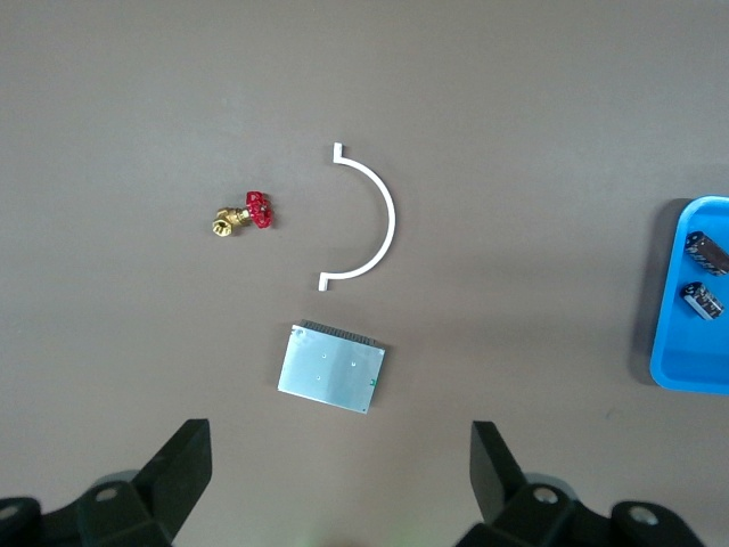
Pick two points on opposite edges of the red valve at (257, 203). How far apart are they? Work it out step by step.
Physical size ≈ 5.0 cm
Edges: (252, 191), (267, 227)
Size in pixels = sqrt((267 - 252)^2 + (227 - 191)^2) = 39 px
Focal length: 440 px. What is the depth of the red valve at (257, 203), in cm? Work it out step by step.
Distance from the camera = focal length * physical size / size in pixels = 440 * 5.0 / 39 = 56.4 cm
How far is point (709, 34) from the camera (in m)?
0.553
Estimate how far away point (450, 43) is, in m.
0.566
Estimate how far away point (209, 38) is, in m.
0.576
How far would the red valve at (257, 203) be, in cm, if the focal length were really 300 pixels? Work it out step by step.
Distance from the camera = focal length * physical size / size in pixels = 300 * 5.0 / 39 = 38.5 cm
